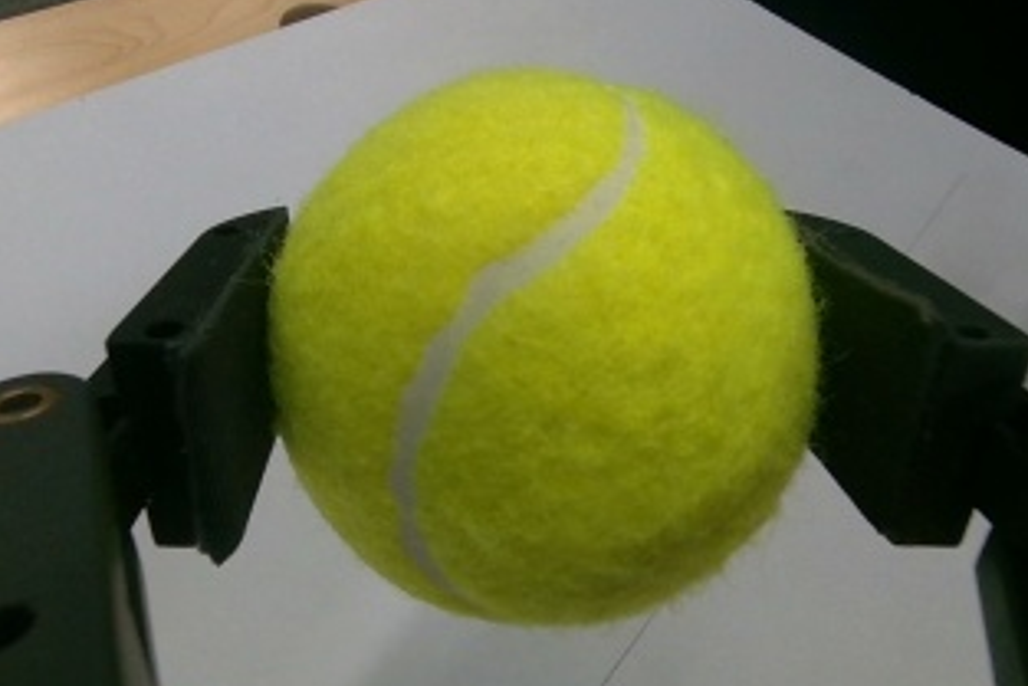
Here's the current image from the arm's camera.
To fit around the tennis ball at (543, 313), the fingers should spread 66 millimeters.
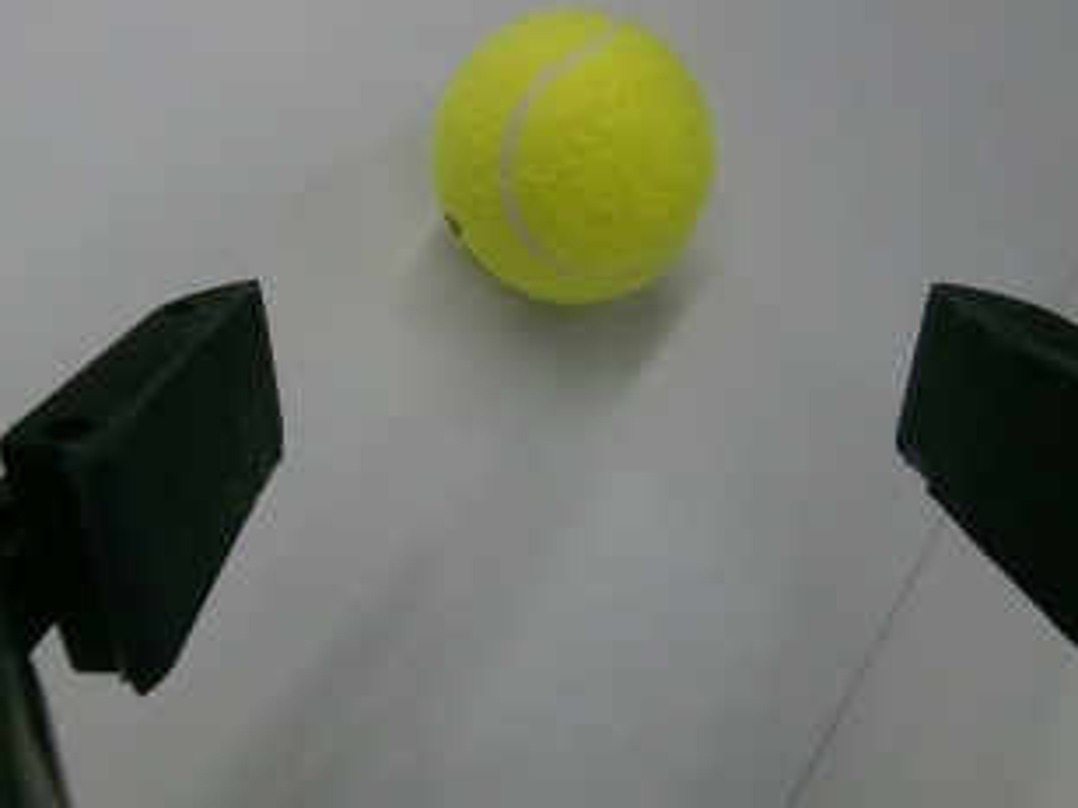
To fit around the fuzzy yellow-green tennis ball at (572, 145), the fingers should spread 61 millimeters.
